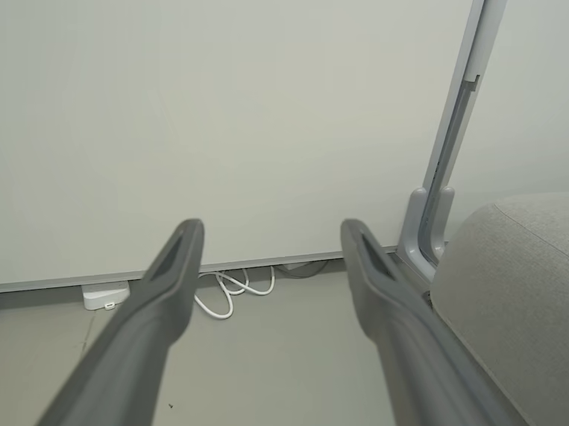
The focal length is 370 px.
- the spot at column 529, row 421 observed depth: 18.7 in
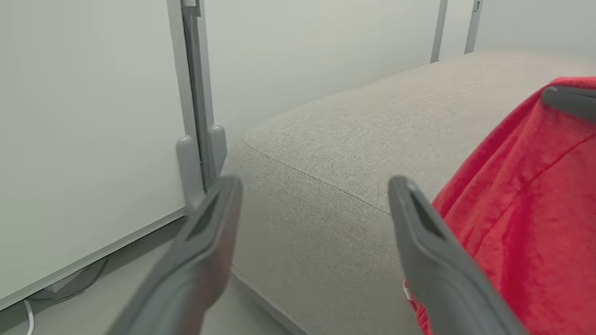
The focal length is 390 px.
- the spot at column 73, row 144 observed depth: 25.6 in
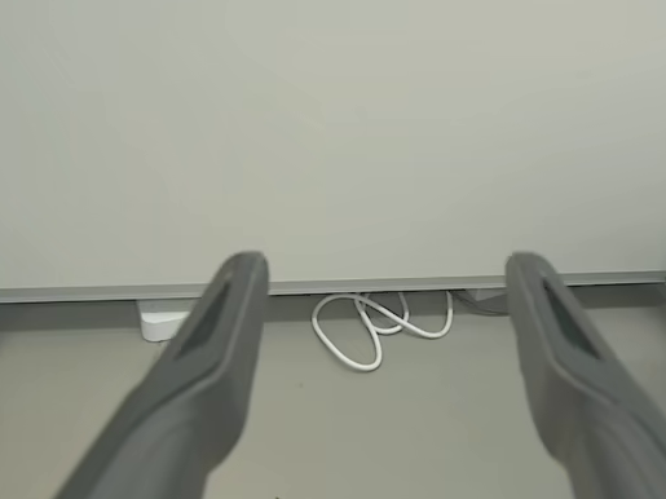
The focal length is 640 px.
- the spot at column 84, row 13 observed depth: 25.4 in
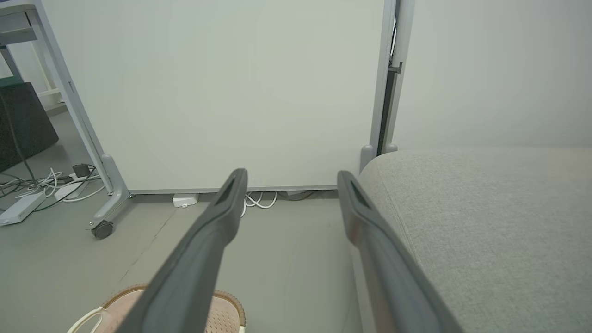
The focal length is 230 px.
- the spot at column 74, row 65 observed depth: 26.4 in
